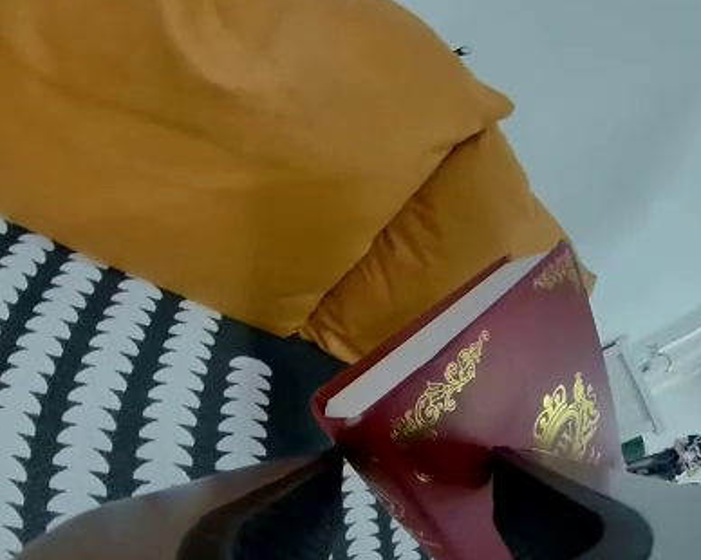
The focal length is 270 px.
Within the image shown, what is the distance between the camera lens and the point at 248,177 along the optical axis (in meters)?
0.182

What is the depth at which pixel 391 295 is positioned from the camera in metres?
0.320

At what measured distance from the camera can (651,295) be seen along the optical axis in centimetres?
64.6

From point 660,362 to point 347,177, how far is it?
2.135m

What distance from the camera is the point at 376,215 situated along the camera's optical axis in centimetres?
23.3

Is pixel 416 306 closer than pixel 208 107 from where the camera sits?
No

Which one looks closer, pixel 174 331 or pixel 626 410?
pixel 174 331

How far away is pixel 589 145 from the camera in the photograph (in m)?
0.335

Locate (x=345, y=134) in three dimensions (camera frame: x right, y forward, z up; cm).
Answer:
(-0.6, 17.5, 9.6)

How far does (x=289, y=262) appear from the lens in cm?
24.3

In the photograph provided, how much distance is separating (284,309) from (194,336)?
3.82 inches

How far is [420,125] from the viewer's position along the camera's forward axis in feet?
0.614

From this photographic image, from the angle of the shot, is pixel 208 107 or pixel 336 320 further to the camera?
pixel 336 320

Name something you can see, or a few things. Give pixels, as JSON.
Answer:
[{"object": "book", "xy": [510, 392]}]

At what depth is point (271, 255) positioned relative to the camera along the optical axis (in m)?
0.234

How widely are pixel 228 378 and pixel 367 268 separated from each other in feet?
0.621

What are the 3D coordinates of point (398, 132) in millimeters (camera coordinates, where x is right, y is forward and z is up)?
(30, 185, 106)

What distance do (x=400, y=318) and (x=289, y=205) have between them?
19.7 centimetres
